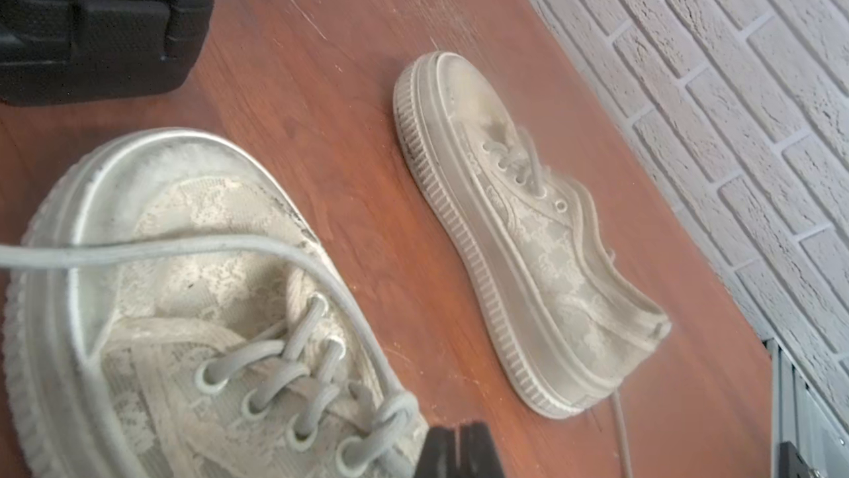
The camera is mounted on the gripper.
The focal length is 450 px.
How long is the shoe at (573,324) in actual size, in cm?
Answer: roughly 23.0 cm
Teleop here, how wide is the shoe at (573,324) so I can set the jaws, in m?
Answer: roughly 0.087 m
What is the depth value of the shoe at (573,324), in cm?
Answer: roughly 24.0 cm
